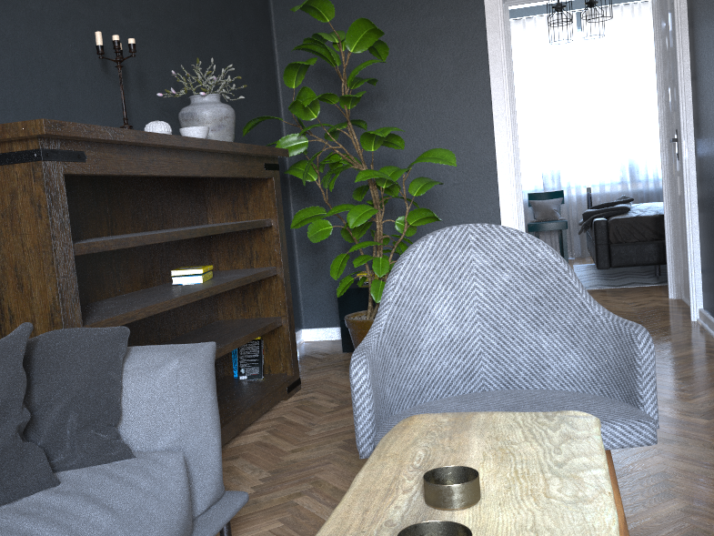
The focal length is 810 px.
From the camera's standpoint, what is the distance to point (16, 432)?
147 cm

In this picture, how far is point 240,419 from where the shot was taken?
322 centimetres

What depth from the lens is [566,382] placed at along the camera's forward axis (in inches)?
74.7

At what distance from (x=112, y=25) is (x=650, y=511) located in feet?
8.80

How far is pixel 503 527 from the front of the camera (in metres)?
0.83

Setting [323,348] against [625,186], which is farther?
[625,186]

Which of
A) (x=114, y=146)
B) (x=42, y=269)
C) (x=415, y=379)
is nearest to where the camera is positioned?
(x=415, y=379)

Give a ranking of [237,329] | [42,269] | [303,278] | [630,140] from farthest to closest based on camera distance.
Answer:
[630,140], [303,278], [237,329], [42,269]

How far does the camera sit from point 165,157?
9.03 feet

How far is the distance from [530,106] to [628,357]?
7917 mm

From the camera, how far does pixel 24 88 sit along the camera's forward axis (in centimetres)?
272

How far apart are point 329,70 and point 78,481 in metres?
4.00

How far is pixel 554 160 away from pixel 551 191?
0.36 m

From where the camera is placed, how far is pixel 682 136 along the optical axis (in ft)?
15.4

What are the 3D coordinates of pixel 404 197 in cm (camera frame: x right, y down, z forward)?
(23, -35, 399)

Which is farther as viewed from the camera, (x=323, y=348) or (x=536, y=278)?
(x=323, y=348)

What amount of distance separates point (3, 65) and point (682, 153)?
3.68m

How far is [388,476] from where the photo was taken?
3.31 feet

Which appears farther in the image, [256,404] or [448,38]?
[448,38]

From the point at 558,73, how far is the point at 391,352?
314 inches

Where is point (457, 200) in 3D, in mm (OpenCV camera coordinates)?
(627, -421, 5046)

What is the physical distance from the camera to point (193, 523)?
177cm

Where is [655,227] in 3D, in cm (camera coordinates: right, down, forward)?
(242, -32, 651)
